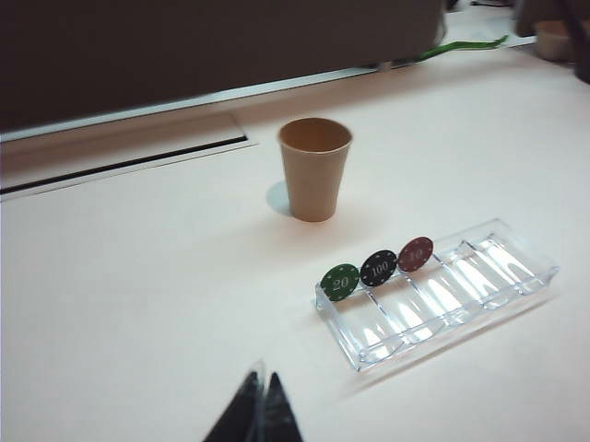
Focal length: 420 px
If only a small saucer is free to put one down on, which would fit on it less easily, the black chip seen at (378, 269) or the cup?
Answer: the cup
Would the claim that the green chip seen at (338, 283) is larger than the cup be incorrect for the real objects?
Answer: yes
